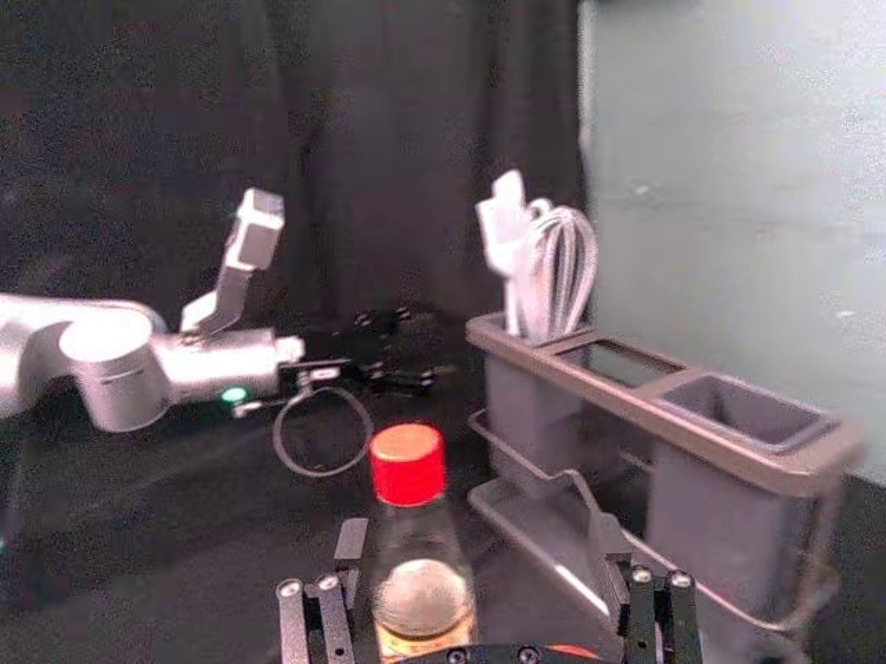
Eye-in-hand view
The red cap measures 0.029 m across.
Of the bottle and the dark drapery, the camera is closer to the bottle.
